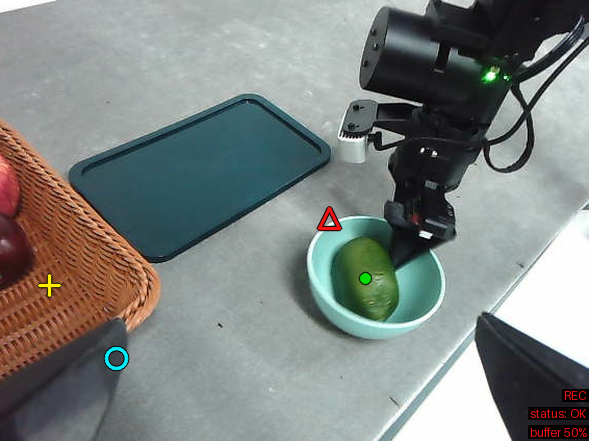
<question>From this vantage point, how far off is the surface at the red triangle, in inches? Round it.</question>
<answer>The range from the camera to the surface at the red triangle is 20 inches.</answer>
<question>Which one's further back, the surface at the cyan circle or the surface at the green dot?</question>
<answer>When the surface at the cyan circle and the surface at the green dot are compared by camera distance, the farther is the surface at the green dot.</answer>
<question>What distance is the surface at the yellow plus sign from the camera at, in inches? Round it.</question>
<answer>The estimated depth of the surface at the yellow plus sign from the camera is 16 inches.</answer>
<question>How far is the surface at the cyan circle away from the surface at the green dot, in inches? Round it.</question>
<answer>Going straight from the surface at the cyan circle to the surface at the green dot covers 12 inches.</answer>
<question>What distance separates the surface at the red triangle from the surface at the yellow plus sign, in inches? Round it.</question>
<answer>A string stretched from the surface at the red triangle to the surface at the yellow plus sign would measure 11 inches.</answer>
